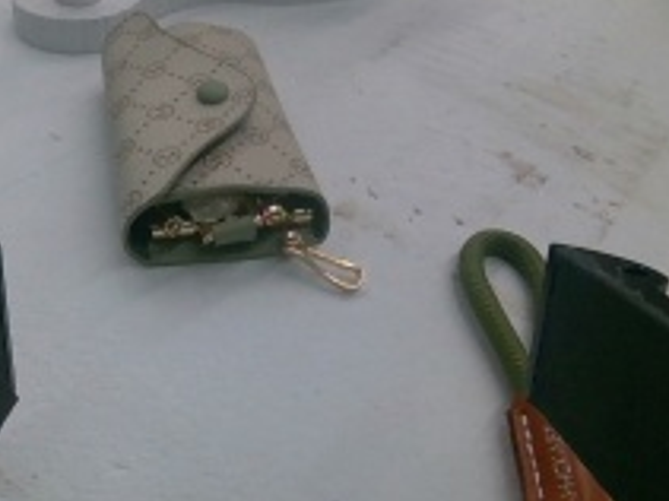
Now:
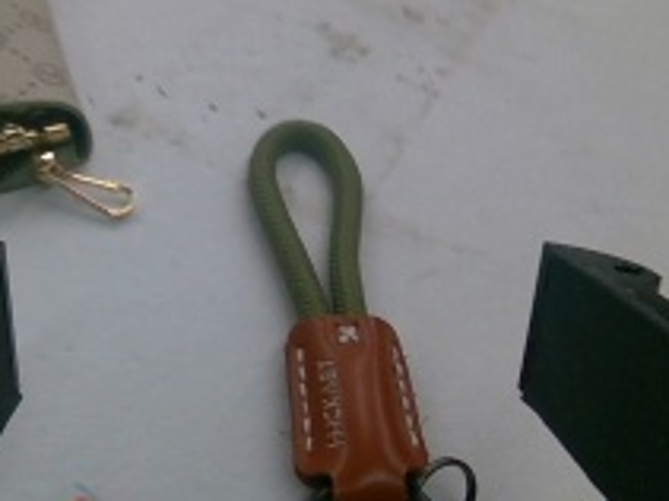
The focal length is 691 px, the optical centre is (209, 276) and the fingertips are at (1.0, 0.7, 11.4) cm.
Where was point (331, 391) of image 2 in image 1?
[559, 451]
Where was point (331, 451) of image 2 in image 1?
[562, 500]
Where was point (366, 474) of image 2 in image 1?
out of view
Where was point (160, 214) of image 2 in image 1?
[382, 292]
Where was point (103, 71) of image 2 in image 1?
[322, 170]
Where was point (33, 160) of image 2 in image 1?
[283, 235]
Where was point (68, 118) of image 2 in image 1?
[314, 205]
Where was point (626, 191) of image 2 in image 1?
out of view
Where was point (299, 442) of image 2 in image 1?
[530, 491]
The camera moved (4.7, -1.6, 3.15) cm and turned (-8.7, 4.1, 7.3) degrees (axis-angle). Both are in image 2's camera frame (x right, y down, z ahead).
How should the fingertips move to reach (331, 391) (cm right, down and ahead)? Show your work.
In image 1: (559, 451)
Lens distortion: small
Corrected for the turn = (559, 451) rotated by (8.7, -4.1, -7.3) degrees = (504, 299)
Shift in x = 504 - 331 = 173 px
Pixels from centre = 504 - 209 = 295 px
Depth = (focal length * move right - pixels from centre * move ahead) / shift = (691 * 4.7 - 295 * 3.15) / 173 = (3247.7 - 929.25) / 173 = 2318.45 / 173 = 13.4 cm
Right of the camera = (x - centre x) * depth / focal length = (331 - 209) * 13.4 / 691 = 2.4 cm
Down from the camera = (y - centre y) * depth / focal length = (391 - 276) * 13.4 / 691 = 2.2 cm
From the fingertips = (right, down, depth) - fingertips = (2.4, 2.2, 13.4) - (1.0, 0.7, 11.4) = (1.4, 1.5, 2.0) cm
Between the fingers? no
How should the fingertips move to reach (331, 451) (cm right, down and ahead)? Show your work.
In image 1: (562, 500)
Lens distortion: small
Corrected for the turn = (562, 500) rotated by (8.7, -4.1, -7.3) degrees = (509, 343)
Shift in x = 509 - 331 = 178 px
Pixels from centre = 509 - 209 = 300 px
Depth = (focal length * move right - pixels from centre * move ahead) / shift = (691 * 4.7 - 300 * 3.15) / 178 = (3247.7 - 945) / 178 = 2302.7 / 178 = 12.9 cm
Right of the camera = (x - centre x) * depth / focal length = (331 - 209) * 12.9 / 691 = 2.3 cm
Down from the camera = (y - centre y) * depth / focal length = (451 - 276) * 12.9 / 691 = 3.3 cm
From the fingertips = (right, down, depth) - fingertips = (2.3, 3.3, 12.9) - (1.0, 0.7, 11.4) = (1.3, 2.6, 1.5) cm
Between the fingers? no
